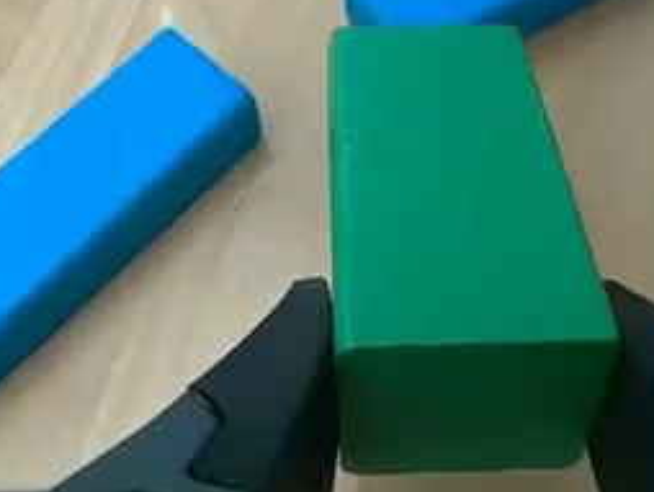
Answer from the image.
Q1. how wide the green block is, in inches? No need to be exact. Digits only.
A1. 1

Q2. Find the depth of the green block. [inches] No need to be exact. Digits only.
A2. 3

